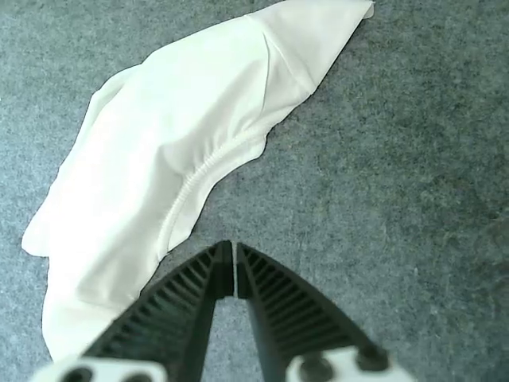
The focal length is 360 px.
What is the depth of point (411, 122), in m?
0.286
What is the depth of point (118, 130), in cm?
27.0
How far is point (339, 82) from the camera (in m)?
0.300
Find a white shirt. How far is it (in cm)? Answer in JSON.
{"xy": [174, 143], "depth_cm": 26.8}
